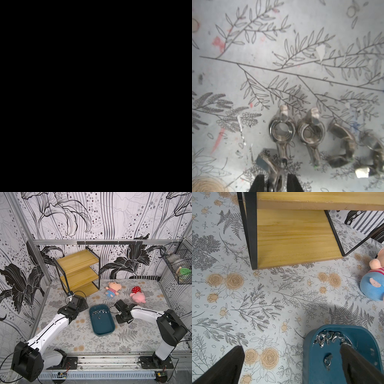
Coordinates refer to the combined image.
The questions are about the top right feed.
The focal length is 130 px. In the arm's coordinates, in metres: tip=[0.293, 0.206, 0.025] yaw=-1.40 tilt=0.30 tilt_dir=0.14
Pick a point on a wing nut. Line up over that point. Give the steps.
Wing nut: at (275, 184)
Where the gripper would land: (275, 182)
Error right in the image ≈ -0.001 m
Error up in the image ≈ 0.000 m
Image right, in the arm's axes = (cos(yaw), sin(yaw)) = (cos(-1.40), sin(-1.40)) = (0.170, -0.985)
Image up, in the arm's axes = (-sin(yaw), cos(yaw)) = (0.985, 0.170)
Move = error right · image right + error up · image up = -0.001 · (0.170, -0.985) + 0.000 · (0.985, 0.170) = (0.000, 0.001) m
Goal = tip + move = (0.293, 0.206) + (0.000, 0.001) = (0.293, 0.207) m
Distance to move = √(0.000² + 0.001²) = 0.001 m
Already lined up (within 0.02 m)? 0.001 < 0.02, so yes
